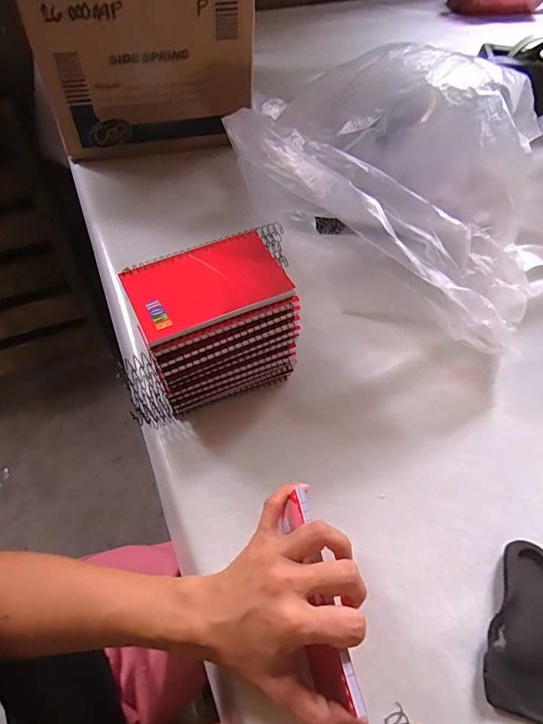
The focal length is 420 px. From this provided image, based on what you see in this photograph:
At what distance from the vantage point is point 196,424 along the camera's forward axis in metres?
0.411

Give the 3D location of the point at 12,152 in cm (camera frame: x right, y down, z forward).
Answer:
(-62.3, -50.4, 97.3)

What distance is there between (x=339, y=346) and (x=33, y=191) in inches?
39.25

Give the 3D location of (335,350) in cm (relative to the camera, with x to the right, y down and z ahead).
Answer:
(7.2, -1.3, 47.3)

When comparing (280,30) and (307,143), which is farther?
(280,30)

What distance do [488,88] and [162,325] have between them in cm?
41.9

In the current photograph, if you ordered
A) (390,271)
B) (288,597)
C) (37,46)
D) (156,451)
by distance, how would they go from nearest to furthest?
(288,597) < (156,451) < (390,271) < (37,46)

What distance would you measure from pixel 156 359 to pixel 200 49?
0.458 m

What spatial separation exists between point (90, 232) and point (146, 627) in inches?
18.28

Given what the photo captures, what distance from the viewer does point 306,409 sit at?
433mm

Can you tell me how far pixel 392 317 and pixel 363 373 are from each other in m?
0.087

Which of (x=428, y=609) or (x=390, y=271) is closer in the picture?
(x=428, y=609)

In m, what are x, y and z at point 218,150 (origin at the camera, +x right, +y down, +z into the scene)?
(-0.082, -0.328, 0.640)

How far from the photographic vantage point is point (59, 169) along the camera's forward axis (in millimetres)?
1012

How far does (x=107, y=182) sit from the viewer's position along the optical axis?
608 mm

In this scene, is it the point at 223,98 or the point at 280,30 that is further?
the point at 280,30

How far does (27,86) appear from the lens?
33.83 inches

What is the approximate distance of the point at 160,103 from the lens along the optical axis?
22.65 inches

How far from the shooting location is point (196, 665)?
0.486 m

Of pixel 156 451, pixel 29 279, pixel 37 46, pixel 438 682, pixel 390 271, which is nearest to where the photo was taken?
pixel 438 682

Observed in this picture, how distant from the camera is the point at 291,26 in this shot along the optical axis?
3.092 feet

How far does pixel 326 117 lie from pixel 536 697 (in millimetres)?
557

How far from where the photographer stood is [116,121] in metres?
0.576
